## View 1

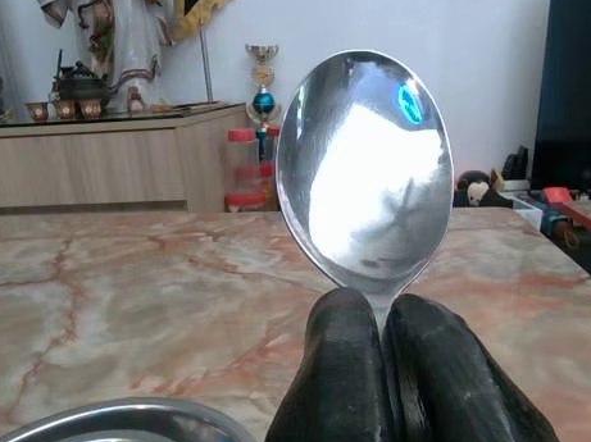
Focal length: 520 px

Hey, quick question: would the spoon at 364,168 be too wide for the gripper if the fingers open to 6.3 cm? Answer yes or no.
no
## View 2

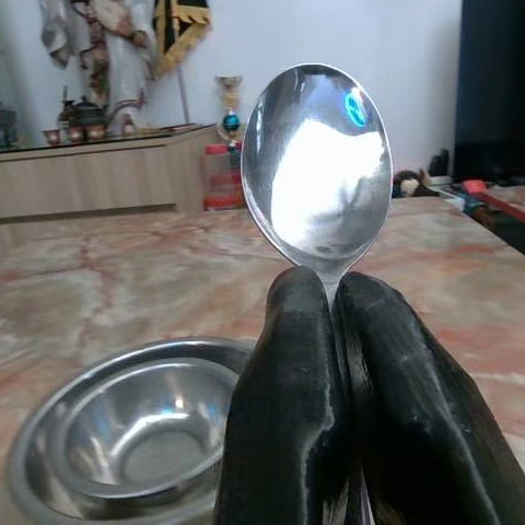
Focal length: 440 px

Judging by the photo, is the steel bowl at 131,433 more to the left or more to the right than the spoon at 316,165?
left
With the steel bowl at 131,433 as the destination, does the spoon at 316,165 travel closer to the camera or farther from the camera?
farther
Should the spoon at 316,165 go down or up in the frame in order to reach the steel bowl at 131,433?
down
